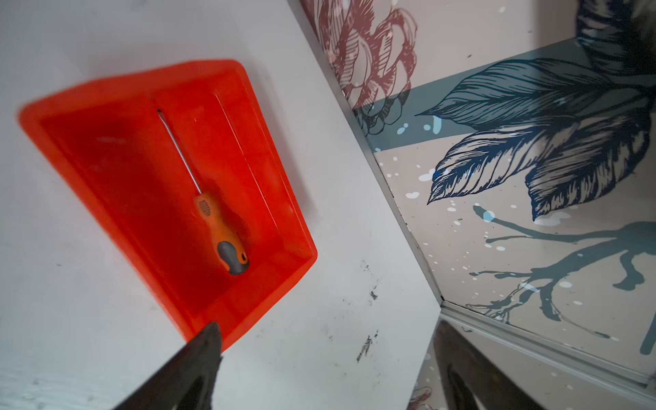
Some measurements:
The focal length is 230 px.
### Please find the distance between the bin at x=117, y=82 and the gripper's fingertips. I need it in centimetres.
17.7 centimeters

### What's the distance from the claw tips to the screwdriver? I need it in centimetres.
17.1 centimeters

